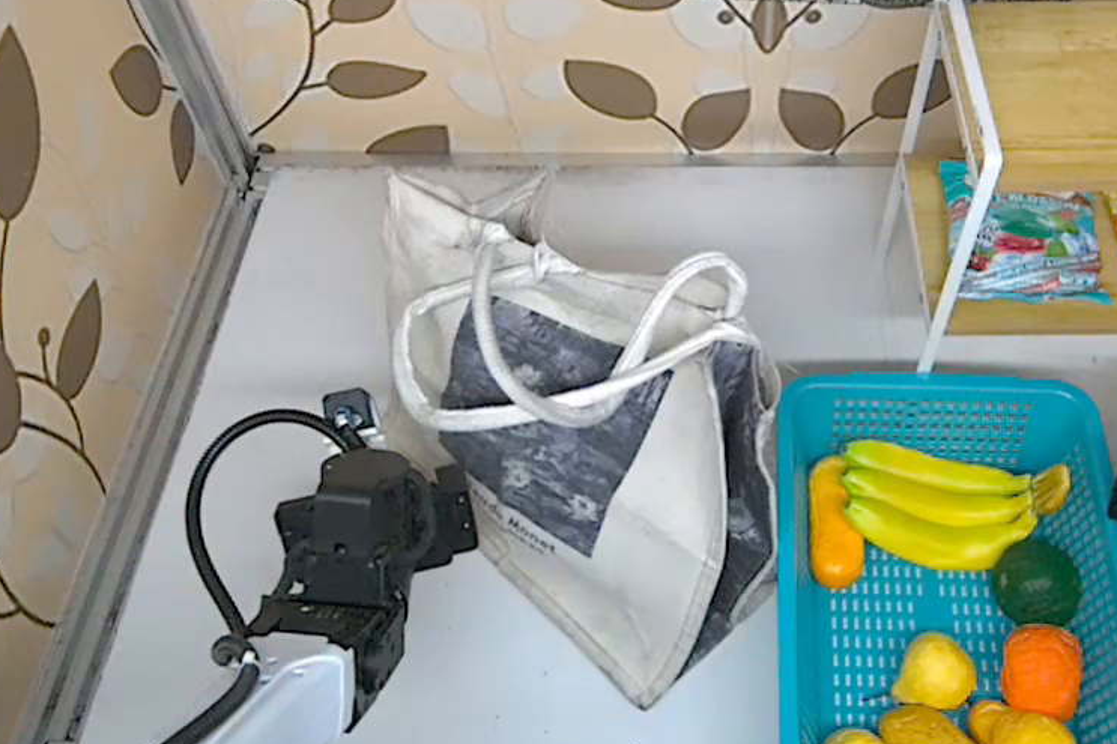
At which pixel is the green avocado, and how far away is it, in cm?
(1036, 582), 85.4 cm
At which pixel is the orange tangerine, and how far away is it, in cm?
(1044, 668), 81.8 cm
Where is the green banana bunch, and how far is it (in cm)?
(914, 505), 91.6 cm
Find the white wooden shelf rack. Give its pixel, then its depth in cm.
(1060, 92), 81.8 cm
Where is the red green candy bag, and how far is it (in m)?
(1035, 247), 0.905 m
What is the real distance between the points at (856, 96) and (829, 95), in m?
0.029
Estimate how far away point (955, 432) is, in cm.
95.1
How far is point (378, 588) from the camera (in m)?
0.690
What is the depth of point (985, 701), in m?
0.834
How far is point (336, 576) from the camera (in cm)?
69.2
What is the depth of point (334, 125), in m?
1.235
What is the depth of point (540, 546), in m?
0.875
